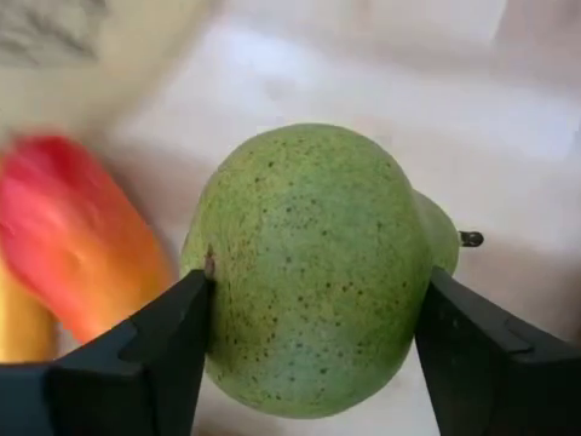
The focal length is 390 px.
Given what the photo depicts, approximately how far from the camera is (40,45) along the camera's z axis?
0.728ft

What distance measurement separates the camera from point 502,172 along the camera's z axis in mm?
204

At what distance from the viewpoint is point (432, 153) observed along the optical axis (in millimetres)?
207

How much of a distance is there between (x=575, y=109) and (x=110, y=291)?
238 millimetres

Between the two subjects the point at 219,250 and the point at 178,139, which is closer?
the point at 219,250

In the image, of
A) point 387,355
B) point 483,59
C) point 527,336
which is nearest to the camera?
point 527,336

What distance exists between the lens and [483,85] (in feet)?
0.662

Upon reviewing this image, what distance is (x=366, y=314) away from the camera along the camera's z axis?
0.089 m

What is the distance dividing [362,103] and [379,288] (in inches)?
5.56

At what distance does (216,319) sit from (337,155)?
4.9 centimetres

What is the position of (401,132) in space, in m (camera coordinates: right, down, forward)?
(0.056, -0.044, 0.207)

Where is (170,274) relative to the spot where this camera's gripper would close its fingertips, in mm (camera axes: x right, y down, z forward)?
(-68, 12, 100)

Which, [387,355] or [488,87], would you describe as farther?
[488,87]

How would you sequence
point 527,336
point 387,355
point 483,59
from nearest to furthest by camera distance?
point 527,336 < point 387,355 < point 483,59

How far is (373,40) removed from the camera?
0.205 m

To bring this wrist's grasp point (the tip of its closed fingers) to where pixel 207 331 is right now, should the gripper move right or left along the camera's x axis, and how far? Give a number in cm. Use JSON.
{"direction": "left", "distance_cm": 2.2}

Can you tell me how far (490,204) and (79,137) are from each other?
23.1 centimetres

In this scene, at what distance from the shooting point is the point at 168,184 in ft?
0.733

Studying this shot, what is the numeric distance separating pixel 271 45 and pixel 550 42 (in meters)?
0.135

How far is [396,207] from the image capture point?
95 mm

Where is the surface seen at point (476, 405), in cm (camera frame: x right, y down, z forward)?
(3.2, 3.3, 7.1)

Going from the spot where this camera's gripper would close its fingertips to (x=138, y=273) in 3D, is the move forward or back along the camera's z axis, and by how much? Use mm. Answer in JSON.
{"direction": "forward", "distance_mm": 77}

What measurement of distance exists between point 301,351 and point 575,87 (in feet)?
0.642

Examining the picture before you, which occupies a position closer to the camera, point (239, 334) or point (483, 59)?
point (239, 334)

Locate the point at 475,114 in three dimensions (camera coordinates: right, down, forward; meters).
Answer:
(0.091, -0.052, 0.203)

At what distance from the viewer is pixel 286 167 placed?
94mm

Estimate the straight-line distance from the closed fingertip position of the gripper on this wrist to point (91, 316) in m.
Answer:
0.124
